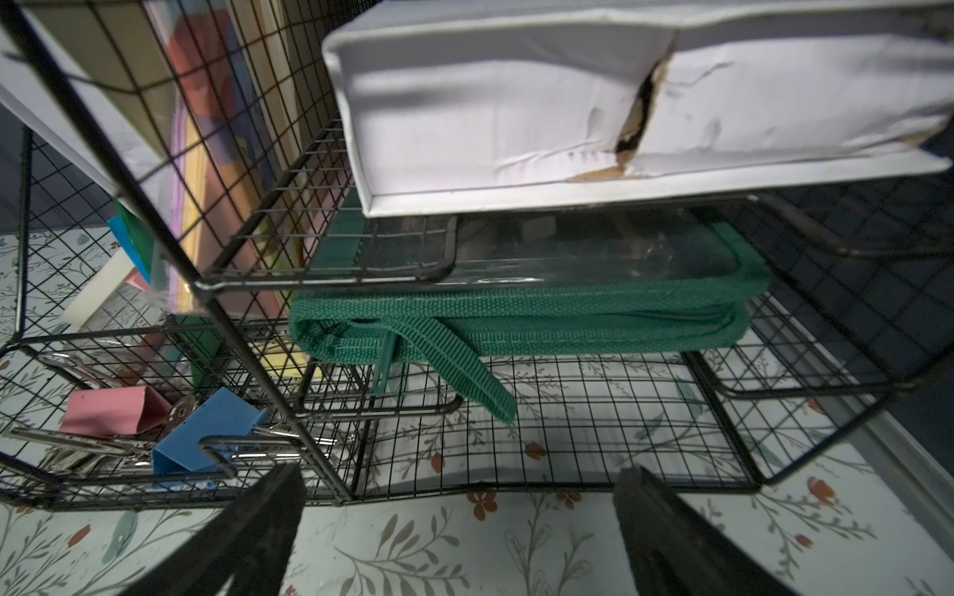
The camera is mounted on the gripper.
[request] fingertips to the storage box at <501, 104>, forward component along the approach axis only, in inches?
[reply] 1.3 in.
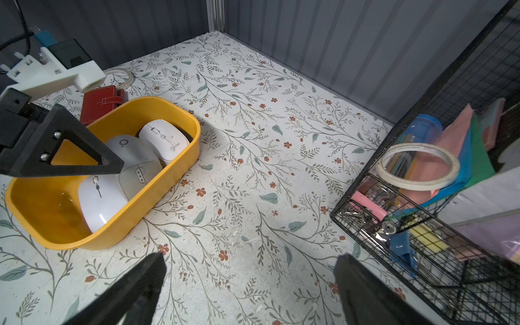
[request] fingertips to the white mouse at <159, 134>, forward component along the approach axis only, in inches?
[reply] 9.1 in.
